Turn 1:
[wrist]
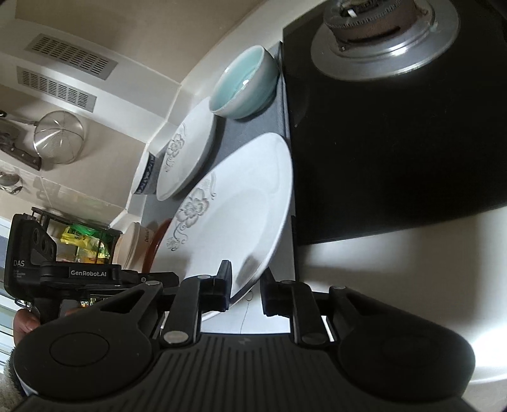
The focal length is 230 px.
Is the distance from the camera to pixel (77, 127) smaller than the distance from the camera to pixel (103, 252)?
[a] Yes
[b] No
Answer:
a
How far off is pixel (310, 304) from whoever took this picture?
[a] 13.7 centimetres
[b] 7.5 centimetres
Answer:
b
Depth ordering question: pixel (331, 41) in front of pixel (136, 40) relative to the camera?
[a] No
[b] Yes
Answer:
b
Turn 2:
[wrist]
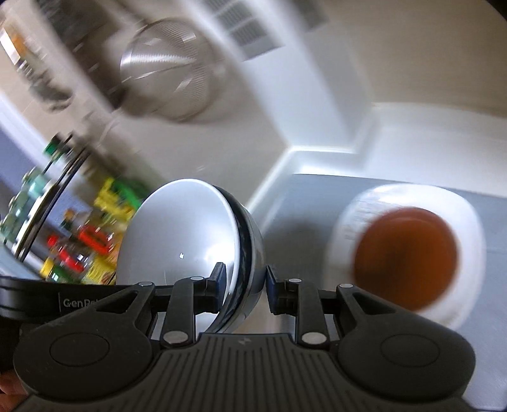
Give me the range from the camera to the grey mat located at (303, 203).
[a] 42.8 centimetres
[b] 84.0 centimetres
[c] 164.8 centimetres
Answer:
a
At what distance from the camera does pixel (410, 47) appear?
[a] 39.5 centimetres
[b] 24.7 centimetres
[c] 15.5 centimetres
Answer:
b
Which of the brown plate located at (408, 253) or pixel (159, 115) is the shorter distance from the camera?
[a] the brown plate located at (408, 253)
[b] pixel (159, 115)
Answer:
a
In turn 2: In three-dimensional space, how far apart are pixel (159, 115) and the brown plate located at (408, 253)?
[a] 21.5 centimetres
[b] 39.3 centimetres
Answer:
b
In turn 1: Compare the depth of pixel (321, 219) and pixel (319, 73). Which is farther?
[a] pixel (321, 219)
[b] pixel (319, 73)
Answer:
b
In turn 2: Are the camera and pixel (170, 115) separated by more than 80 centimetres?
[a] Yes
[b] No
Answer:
b
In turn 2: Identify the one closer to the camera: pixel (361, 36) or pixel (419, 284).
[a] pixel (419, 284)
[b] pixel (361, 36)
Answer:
a
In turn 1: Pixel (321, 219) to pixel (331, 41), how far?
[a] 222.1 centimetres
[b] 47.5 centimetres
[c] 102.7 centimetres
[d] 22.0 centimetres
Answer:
d
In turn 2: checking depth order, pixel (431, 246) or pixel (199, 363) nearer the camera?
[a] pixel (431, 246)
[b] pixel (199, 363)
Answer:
b
